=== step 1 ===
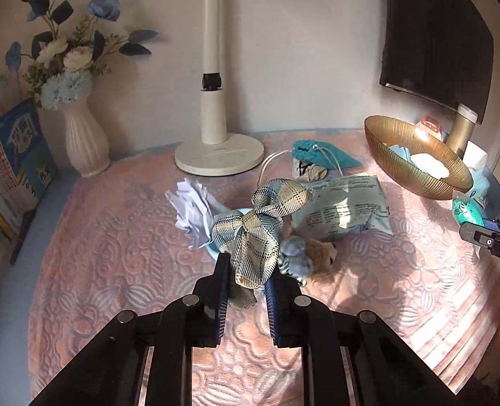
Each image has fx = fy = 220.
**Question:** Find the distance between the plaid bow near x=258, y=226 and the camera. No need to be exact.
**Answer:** about 100 mm

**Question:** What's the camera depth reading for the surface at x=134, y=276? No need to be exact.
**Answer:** about 198 mm

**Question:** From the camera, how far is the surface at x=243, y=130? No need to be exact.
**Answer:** about 476 mm

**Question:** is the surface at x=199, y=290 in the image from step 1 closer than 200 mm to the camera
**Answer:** yes

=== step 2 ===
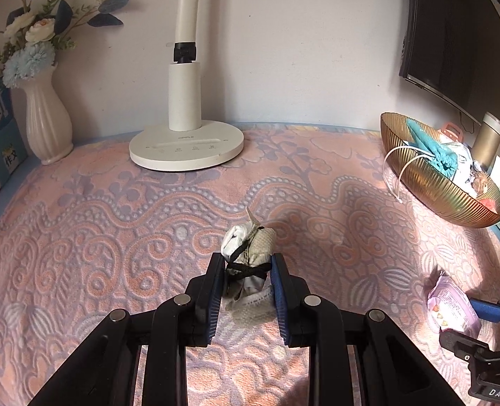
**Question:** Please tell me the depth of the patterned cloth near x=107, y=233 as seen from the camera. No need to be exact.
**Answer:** about 160 mm

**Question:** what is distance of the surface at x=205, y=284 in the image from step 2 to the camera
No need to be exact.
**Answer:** about 90 mm

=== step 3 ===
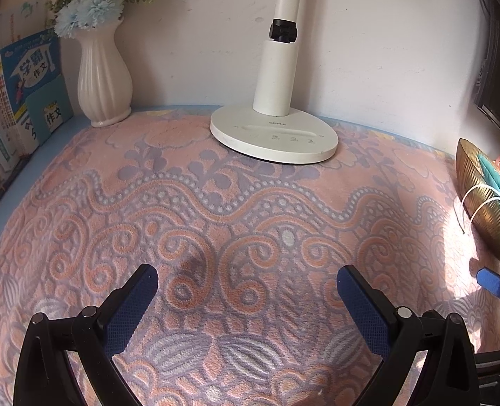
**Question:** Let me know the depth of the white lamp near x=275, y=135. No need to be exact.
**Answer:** about 221 mm

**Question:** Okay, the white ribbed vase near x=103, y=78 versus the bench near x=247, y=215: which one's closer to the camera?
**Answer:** the bench

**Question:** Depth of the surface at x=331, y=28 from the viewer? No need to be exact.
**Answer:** about 232 mm

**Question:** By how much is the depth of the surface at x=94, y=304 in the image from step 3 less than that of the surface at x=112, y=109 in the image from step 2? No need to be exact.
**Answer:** 206 mm

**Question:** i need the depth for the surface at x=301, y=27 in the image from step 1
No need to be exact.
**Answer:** about 335 mm

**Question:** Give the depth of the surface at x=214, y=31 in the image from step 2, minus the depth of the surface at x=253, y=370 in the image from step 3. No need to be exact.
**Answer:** 172 mm

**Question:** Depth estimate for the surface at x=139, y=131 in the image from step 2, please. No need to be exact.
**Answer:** about 346 mm

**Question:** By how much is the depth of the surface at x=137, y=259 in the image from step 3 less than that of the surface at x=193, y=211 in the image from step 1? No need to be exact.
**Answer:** 71 mm

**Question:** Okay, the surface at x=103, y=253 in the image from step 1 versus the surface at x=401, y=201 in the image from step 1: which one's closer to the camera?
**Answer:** the surface at x=103, y=253 in the image from step 1

